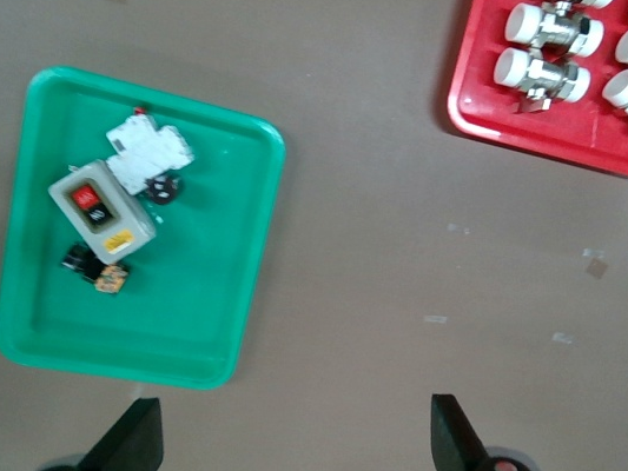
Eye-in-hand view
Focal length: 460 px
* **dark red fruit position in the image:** not in this picture
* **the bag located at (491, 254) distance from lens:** not found
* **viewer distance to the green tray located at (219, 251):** 55 centimeters
